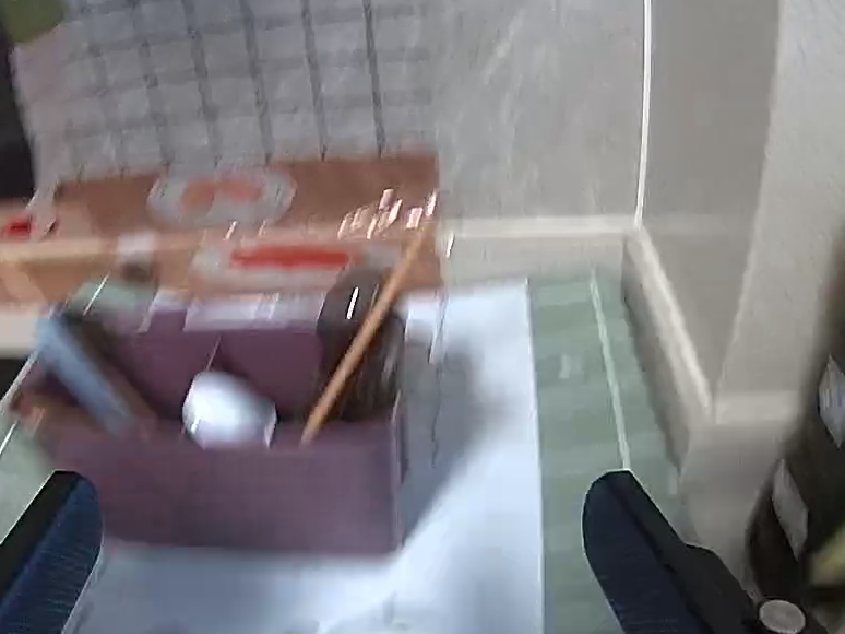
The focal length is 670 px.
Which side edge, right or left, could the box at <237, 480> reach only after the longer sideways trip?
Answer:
right
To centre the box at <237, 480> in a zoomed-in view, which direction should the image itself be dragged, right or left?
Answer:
right
